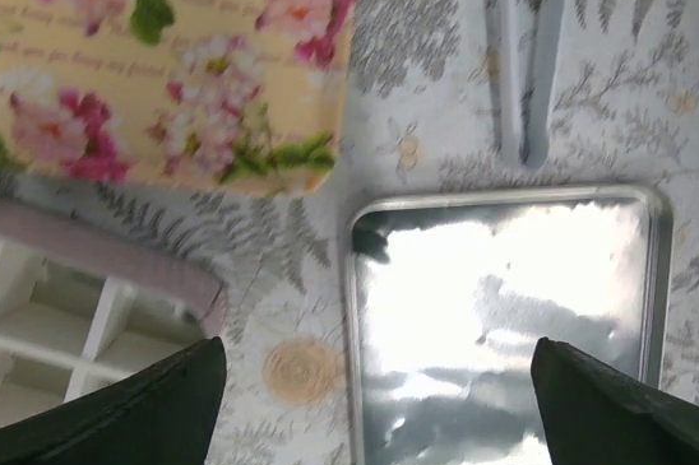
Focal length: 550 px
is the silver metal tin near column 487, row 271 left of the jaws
No

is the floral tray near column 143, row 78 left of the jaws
Yes

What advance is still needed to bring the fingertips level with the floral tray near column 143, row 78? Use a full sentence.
The remaining forward travel before the fingers are even with the floral tray near column 143, row 78 is 15.4 centimeters.

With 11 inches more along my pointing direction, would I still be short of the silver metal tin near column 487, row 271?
No

